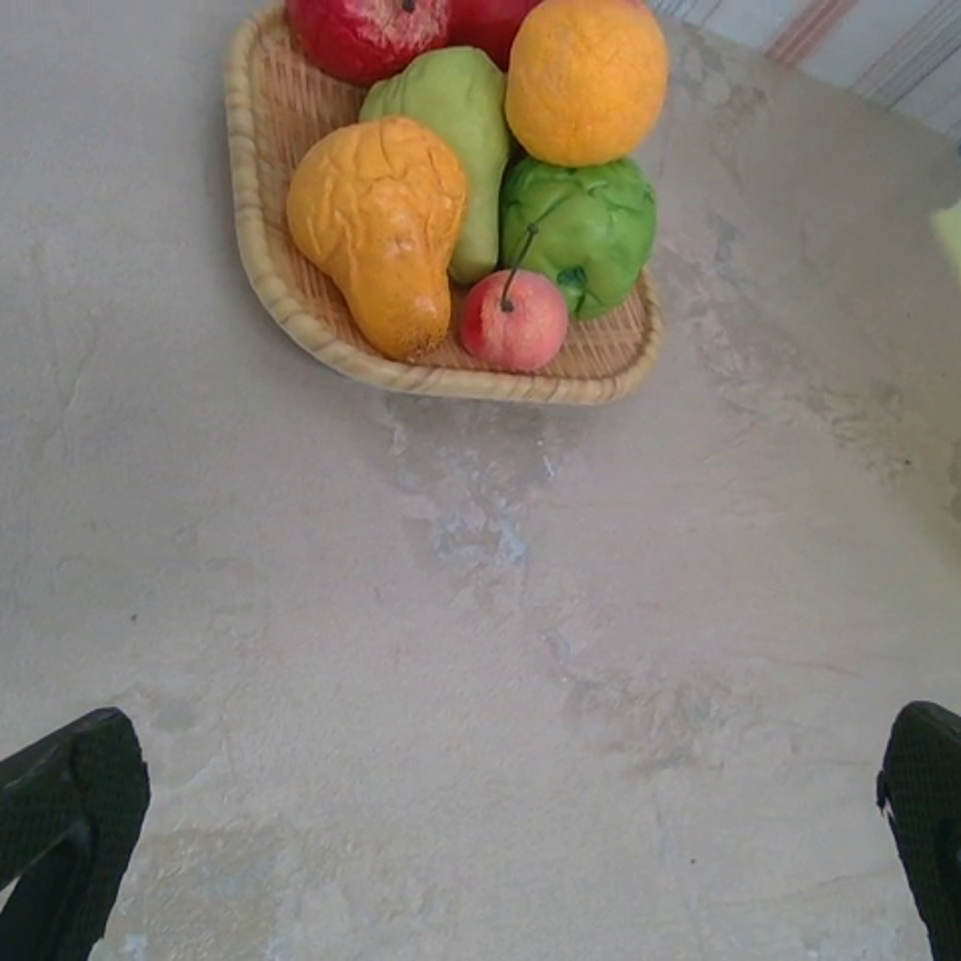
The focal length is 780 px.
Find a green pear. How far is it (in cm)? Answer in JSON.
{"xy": [451, 91], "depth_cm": 30.4}
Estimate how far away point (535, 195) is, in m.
0.318
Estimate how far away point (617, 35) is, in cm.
27.6
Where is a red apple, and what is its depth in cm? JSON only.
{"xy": [361, 41], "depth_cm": 31.0}
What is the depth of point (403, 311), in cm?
27.8
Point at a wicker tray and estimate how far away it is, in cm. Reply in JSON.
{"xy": [281, 105], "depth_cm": 32.5}
